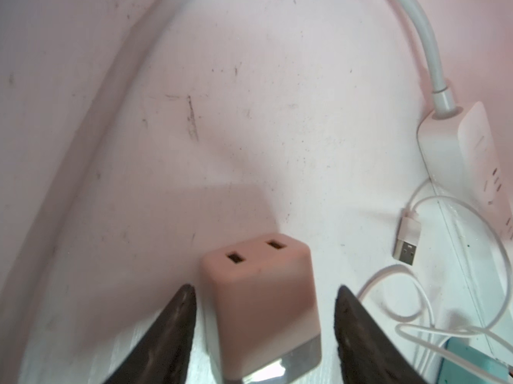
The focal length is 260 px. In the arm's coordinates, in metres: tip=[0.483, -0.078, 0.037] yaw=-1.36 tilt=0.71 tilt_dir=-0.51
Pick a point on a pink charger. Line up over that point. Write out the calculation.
Pink charger: pixel (259, 310)
Where the gripper would land: (262, 299)
Gap right in the image ~ -0.002 m
Gap up in the image ~ -0.002 m
Image right, in the arm's axes = (cos(yaw), sin(yaw)) = (cos(-1.36), sin(-1.36)) = (0.209, -0.978)
Image up, in the arm's axes = (-sin(yaw), cos(yaw)) = (0.978, 0.209)
Move = gap right * image right + gap up * image up = -0.002 * (0.209, -0.978) + (-0.002) * (0.978, 0.209) = (-0.002, 0.002) m
New position = tip + move = (0.483, -0.078) + (-0.002, 0.002) = (0.481, -0.076) m
Distance to move = sqrt((-0.002)**2 + 0.002**2) = 0.003 m
Already lined up (within 0.02 m)? 0.003 < 0.02, so yes
